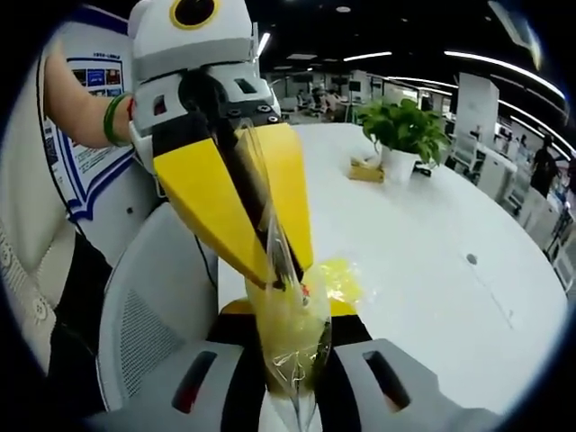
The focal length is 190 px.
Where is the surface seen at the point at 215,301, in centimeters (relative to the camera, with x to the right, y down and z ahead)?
(-14.2, 17.0, 32.1)

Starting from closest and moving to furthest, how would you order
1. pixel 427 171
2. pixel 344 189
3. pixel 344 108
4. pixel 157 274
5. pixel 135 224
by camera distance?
pixel 157 274
pixel 344 189
pixel 427 171
pixel 135 224
pixel 344 108

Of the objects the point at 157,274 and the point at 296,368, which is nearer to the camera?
the point at 296,368

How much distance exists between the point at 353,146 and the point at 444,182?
1.863 feet

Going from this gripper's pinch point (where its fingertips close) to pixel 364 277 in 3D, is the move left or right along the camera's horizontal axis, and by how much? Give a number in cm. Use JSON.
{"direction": "right", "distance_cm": 13.5}

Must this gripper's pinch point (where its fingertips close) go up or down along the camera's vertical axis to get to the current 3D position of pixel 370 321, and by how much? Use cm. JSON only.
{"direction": "down", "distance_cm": 12.6}

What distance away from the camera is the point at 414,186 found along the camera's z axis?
2.038 feet

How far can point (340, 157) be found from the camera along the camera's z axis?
2.863ft

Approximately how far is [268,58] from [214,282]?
5948 mm

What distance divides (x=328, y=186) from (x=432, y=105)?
5.964 m

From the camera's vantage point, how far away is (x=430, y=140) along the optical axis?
1.647ft

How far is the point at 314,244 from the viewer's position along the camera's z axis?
1.377ft

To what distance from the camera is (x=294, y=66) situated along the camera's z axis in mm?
4275

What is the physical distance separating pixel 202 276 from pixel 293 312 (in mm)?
343

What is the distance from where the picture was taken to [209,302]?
312 millimetres

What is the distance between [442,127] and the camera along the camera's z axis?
462mm

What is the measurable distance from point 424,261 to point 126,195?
7.147ft

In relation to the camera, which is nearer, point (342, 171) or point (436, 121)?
point (436, 121)

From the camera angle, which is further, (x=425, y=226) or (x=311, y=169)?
(x=311, y=169)

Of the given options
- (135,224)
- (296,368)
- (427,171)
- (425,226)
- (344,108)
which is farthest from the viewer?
(344,108)

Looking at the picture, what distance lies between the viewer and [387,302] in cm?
28.3

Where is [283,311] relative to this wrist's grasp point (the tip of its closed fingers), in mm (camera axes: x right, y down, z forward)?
(-13, -19, -65)

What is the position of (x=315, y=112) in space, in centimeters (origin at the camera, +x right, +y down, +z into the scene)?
(75.8, -288.5, 488.8)

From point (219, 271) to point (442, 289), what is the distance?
0.476m

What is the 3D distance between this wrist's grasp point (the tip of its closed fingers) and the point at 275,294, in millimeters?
72

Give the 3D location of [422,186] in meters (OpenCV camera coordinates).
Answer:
(0.535, -0.107, 0.621)

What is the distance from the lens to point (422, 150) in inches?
19.91
